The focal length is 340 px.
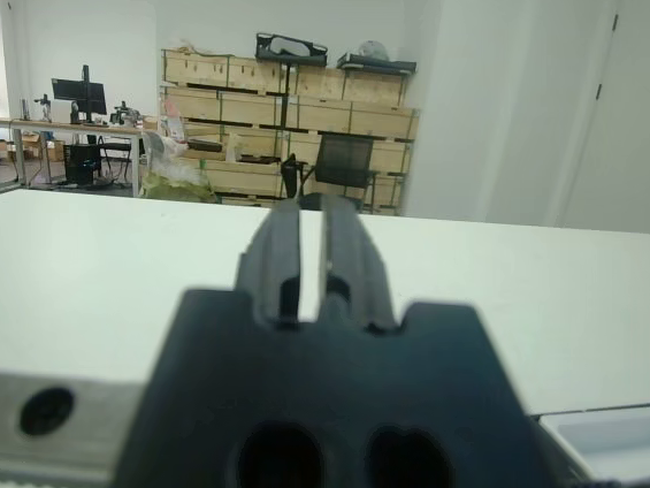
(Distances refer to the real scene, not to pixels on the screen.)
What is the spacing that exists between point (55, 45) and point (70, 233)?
16.101ft

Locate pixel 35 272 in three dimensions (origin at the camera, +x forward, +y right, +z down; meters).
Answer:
(0.329, -0.294, 0.029)

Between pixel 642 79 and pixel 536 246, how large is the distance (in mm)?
2181

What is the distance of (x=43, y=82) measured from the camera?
379.6 centimetres

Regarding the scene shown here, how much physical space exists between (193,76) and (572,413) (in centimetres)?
321.6

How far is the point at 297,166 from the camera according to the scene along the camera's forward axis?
2.782m

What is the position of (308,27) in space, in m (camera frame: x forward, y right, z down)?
(2.806, -0.136, -1.835)

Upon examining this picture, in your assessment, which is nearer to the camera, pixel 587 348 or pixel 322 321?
pixel 322 321

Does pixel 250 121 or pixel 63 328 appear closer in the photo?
pixel 63 328

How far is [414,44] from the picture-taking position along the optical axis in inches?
106.24

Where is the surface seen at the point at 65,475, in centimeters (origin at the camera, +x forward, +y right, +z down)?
(4.5, -3.6, 3.2)

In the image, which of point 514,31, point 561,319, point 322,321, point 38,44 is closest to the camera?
point 322,321

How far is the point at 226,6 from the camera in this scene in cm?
271.0

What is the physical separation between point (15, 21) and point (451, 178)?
202.30 inches

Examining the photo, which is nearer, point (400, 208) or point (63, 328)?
point (63, 328)

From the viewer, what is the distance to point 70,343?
0.768 ft

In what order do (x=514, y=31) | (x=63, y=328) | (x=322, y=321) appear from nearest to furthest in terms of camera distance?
(x=322, y=321)
(x=63, y=328)
(x=514, y=31)

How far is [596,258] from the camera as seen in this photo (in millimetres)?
567

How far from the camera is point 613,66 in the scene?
2123 mm

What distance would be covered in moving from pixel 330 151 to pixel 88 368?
251.6 cm

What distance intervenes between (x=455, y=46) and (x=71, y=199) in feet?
8.595

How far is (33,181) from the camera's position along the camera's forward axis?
3.529 metres

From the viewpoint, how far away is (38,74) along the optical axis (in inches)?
149.03
